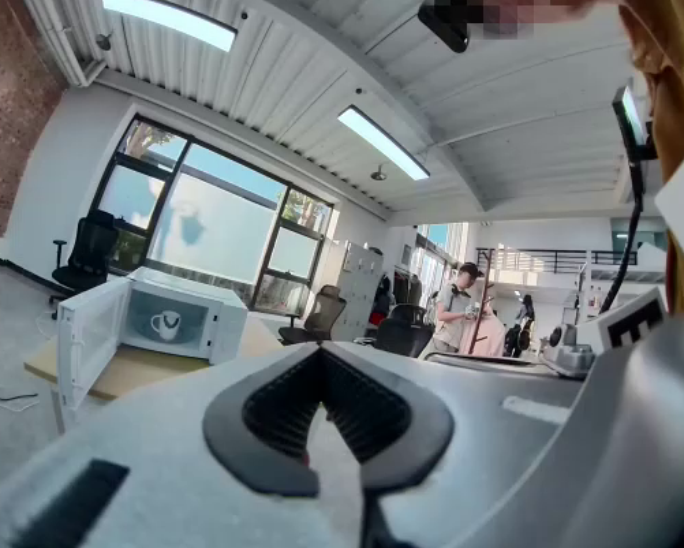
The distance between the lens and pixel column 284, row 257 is 3.3 m.
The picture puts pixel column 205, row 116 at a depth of 1.8 m.
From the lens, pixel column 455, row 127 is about 1.6 m away.
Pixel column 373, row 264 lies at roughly 3.5 m from the camera.
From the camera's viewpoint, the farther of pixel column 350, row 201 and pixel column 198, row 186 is pixel column 350, row 201.
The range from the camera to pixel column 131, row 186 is 1.7 m.
